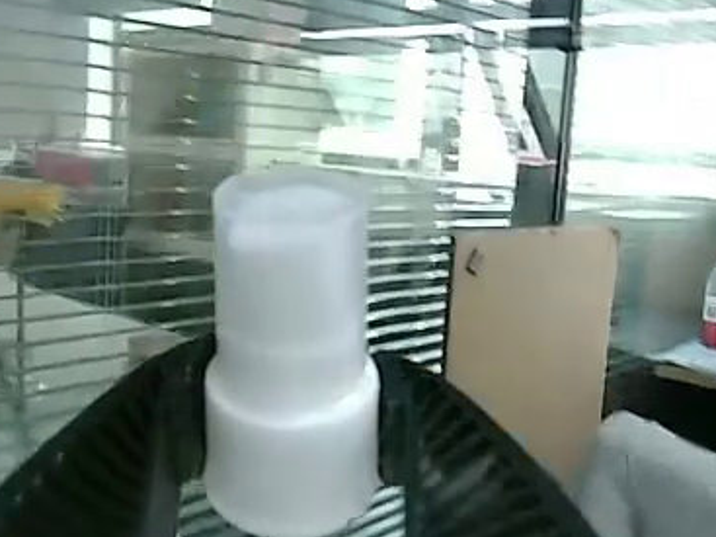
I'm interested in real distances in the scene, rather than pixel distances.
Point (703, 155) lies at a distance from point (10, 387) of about 136.8 centimeters.
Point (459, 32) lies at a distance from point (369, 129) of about 20.3 centimeters.
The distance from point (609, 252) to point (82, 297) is 88.5 centimeters.
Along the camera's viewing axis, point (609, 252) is 138.6 centimeters out.
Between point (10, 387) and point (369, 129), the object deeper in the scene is point (369, 129).
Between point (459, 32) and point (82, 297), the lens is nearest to point (82, 297).
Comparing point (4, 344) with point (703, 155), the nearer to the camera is point (4, 344).
